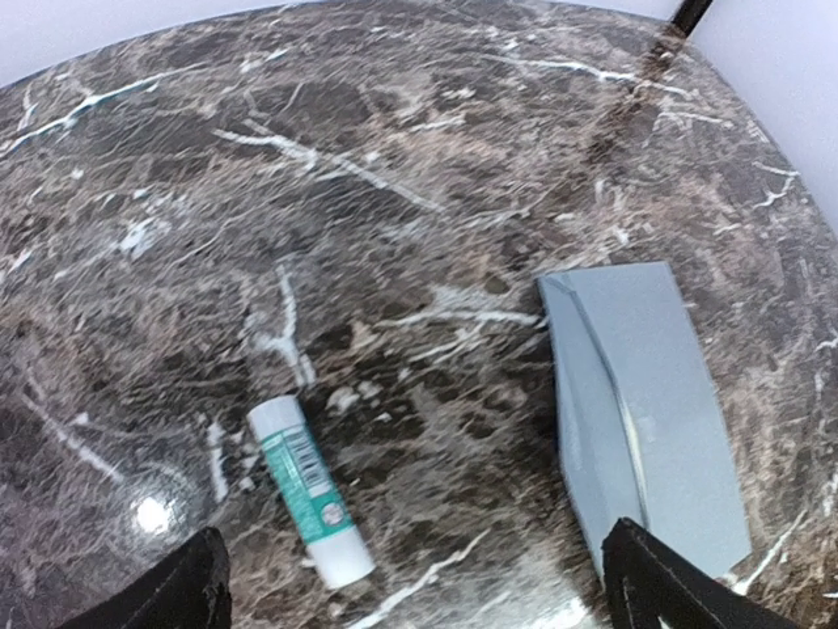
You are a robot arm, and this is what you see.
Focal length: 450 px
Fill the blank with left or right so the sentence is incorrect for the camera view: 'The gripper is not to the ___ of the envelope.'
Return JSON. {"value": "left"}
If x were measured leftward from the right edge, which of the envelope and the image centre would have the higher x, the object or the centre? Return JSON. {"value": "the centre"}
